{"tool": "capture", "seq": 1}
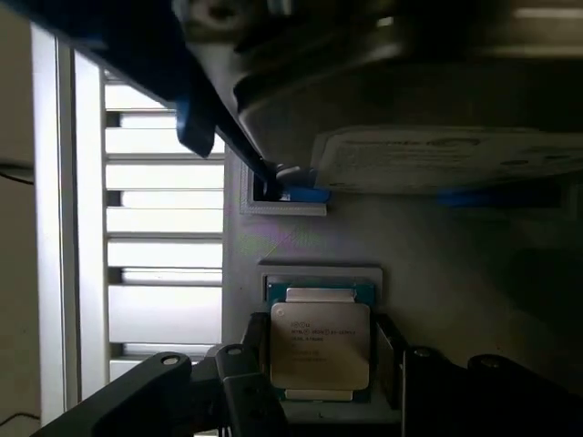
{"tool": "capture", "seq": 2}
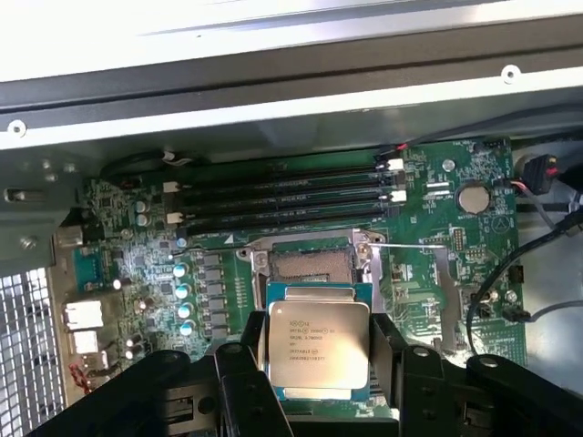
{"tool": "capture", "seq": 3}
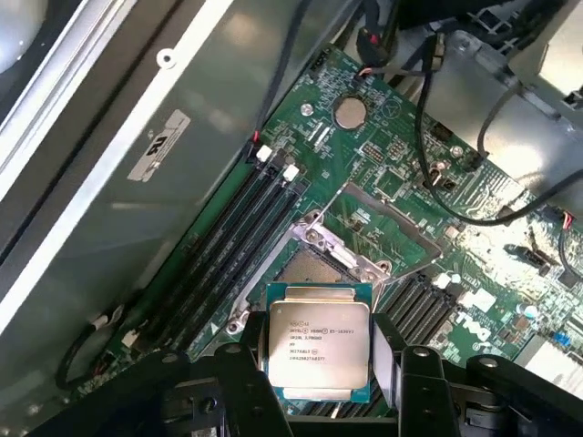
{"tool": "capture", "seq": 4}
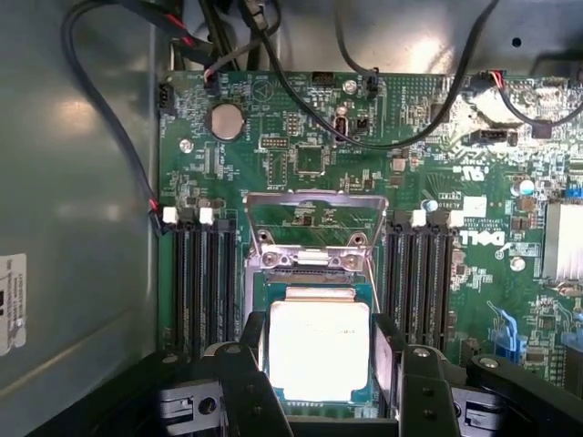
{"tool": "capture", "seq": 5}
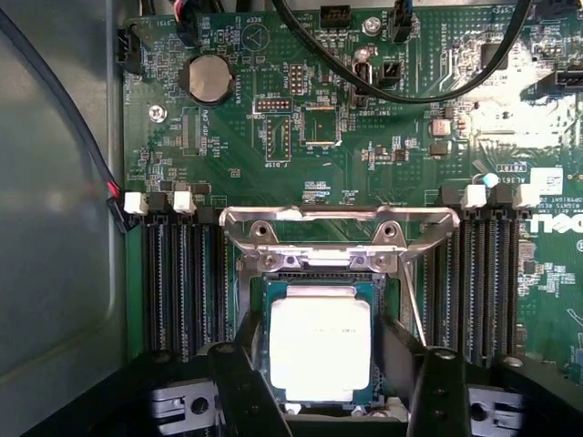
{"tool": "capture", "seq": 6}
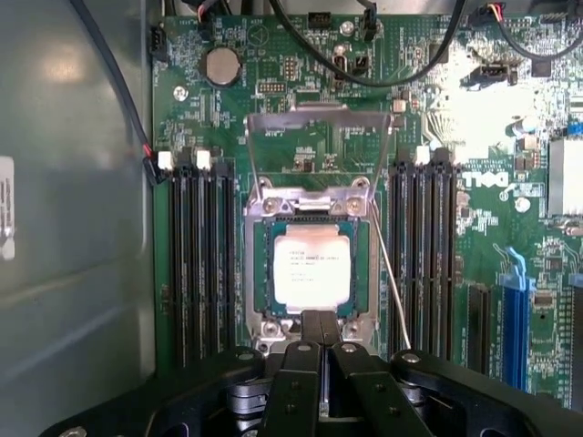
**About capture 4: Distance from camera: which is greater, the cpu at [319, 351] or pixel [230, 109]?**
pixel [230, 109]

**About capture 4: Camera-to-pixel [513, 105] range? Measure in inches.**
7.5in

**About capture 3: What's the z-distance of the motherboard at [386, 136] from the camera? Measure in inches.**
9.2in

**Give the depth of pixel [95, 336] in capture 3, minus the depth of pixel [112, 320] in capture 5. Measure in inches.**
2.4in

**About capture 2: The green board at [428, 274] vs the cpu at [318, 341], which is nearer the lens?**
the cpu

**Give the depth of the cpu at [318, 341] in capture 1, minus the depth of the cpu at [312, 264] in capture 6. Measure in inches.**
-2.1in

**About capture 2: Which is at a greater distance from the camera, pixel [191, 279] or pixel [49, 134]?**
pixel [191, 279]

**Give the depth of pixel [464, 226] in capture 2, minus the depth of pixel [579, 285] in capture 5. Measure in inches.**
3.7in

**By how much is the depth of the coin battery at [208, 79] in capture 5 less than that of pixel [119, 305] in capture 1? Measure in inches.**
1.1in

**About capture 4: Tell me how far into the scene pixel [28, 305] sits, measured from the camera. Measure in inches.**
4.6in

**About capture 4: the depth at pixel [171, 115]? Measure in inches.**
8.3in

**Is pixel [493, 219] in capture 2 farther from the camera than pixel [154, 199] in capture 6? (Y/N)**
Y

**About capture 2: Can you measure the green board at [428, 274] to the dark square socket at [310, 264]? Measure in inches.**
3.3in

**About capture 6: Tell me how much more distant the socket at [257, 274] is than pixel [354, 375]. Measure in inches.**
4.5in

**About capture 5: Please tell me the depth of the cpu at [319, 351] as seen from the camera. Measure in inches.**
5.3in

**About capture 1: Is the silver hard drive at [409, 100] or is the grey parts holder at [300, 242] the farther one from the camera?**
the grey parts holder

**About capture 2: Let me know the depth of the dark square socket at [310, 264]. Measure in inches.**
9.7in

